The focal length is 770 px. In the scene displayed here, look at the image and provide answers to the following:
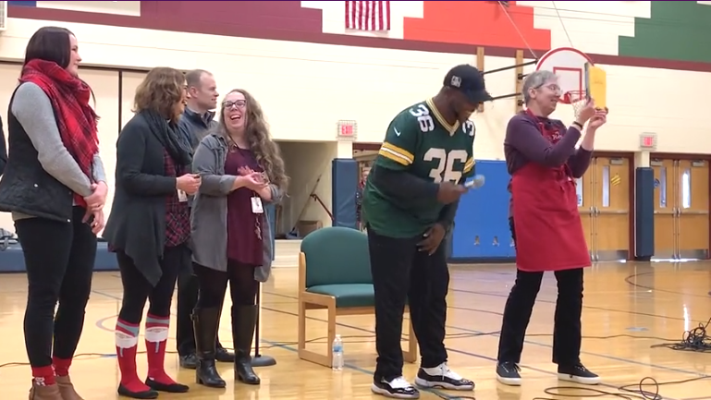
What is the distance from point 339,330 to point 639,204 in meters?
10.4

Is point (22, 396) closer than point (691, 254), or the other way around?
point (22, 396)

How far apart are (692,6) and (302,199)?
26.7 ft

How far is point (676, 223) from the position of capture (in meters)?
14.9

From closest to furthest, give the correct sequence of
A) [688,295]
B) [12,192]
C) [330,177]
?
[12,192], [688,295], [330,177]

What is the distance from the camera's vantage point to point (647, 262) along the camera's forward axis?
545 inches

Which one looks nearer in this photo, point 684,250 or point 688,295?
point 688,295

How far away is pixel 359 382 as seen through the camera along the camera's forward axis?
358 cm

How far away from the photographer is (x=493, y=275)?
35.0 feet

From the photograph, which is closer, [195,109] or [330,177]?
[195,109]

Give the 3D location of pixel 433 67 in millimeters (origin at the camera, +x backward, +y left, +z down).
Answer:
(-13047, -1312, -2234)

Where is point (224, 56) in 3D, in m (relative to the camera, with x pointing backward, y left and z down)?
(-11.88, 2.02, -2.20)

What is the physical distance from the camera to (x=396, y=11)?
42.3 feet

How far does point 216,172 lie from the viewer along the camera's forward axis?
349 centimetres

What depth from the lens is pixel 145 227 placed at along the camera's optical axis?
10.3 ft

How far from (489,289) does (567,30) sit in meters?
6.84

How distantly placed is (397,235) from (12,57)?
30.1ft

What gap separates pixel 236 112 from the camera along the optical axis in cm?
358

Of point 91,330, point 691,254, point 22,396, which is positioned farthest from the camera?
point 691,254

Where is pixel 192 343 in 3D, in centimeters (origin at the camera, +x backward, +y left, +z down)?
(-412, 87, 76)

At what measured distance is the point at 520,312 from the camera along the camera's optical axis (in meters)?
3.59

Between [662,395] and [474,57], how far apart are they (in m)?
10.5

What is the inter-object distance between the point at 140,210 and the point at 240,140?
68 cm
